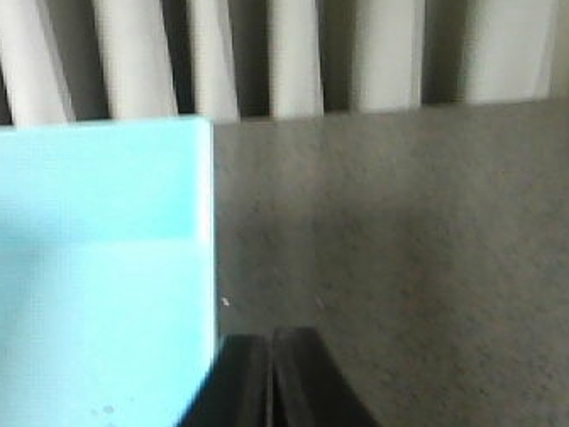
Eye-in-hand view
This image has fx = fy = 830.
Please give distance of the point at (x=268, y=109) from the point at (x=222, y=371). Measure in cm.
72.3 centimeters
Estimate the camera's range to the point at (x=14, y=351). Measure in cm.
53.0 centimeters
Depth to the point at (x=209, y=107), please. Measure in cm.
79.0 centimeters
